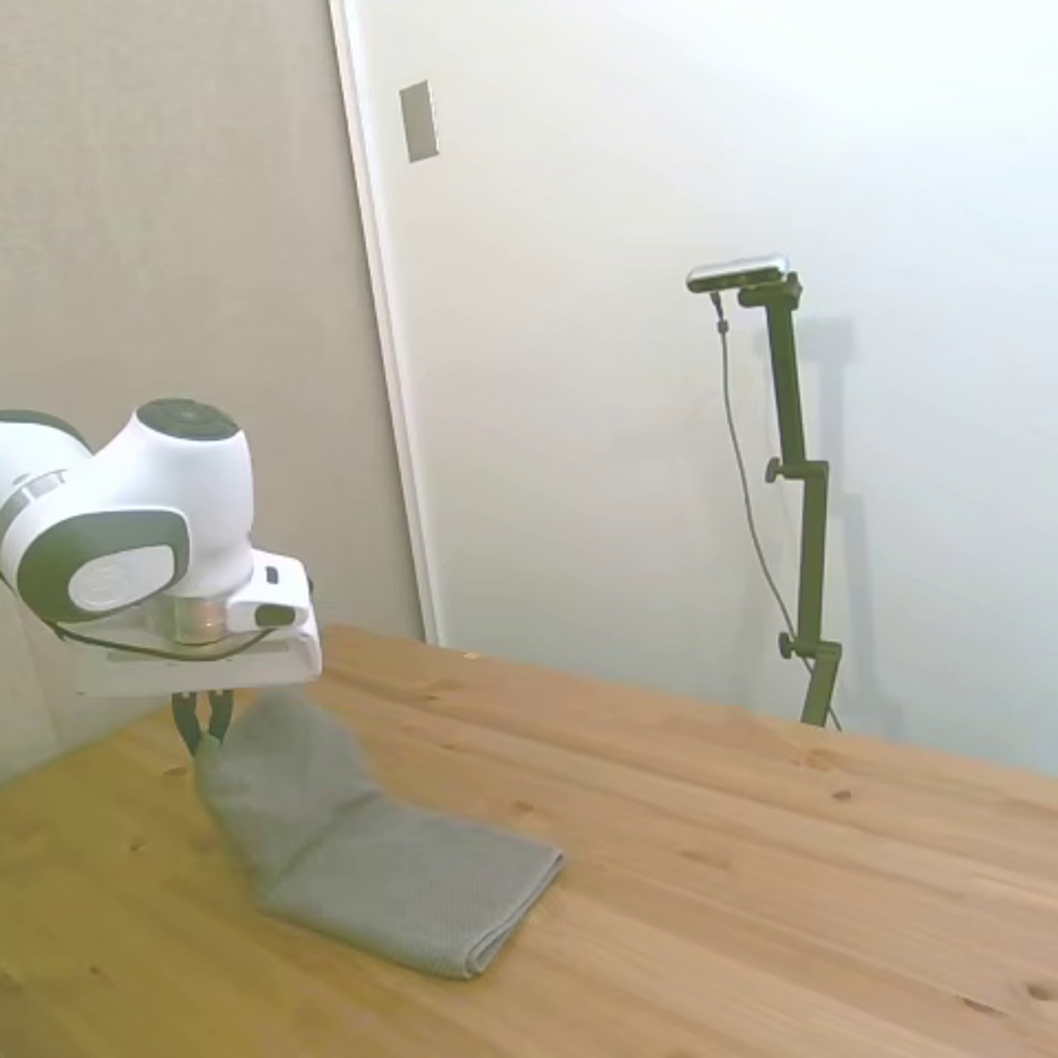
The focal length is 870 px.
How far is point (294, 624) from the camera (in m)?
0.706
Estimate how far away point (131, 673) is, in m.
0.703
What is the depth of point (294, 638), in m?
0.723
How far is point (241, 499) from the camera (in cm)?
62.6
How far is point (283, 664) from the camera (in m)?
0.738
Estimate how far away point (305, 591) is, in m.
0.706
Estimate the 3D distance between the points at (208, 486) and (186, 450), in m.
0.031
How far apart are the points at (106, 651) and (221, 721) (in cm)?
12.9
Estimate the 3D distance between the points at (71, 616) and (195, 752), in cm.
25.9
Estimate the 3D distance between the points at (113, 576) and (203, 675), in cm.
18.2
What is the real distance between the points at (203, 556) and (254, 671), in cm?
14.7
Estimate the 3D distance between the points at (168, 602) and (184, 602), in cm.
1.2
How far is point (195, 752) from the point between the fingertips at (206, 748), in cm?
1.7
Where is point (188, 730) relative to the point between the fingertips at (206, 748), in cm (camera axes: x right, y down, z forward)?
-0.6, -2.4, -3.3
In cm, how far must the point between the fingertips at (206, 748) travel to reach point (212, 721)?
4.8
